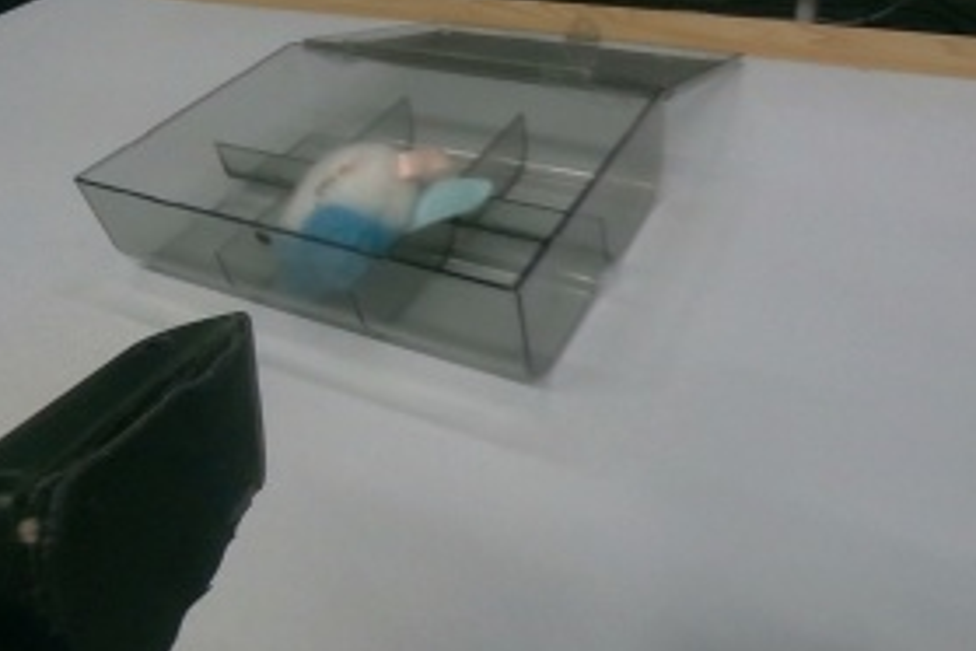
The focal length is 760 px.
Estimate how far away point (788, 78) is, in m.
0.379
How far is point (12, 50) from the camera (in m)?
0.506
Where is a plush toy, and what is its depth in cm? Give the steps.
Location: (376, 190)
Opposite edges: (284, 255), (444, 155)
Apparent span = √((444 - 284)² + (255 - 155)²) = 189 px
Actual span ≈ 6.3 cm
Distance from the camera = focal length · actual span / apparent span = 760 · 6.3 / 189 = 25.3 cm
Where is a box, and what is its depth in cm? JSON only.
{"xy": [474, 292], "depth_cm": 21.2}
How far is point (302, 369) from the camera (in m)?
0.254
